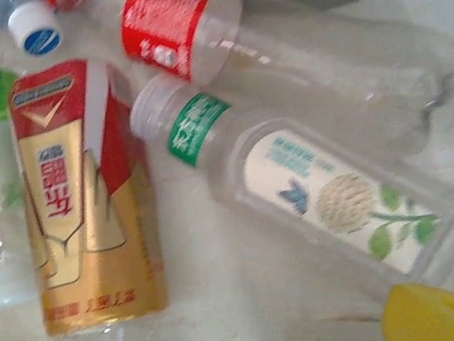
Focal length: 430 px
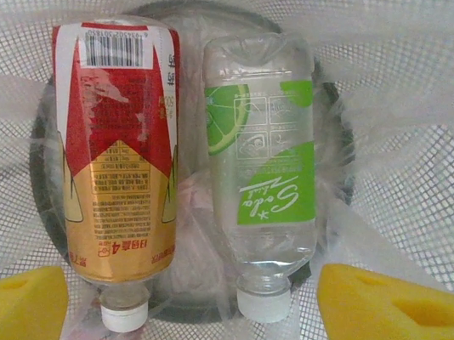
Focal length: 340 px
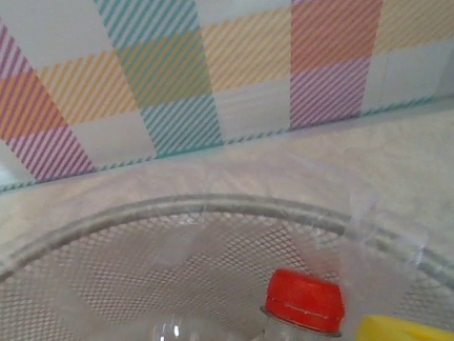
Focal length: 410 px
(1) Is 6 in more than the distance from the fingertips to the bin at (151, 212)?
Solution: yes
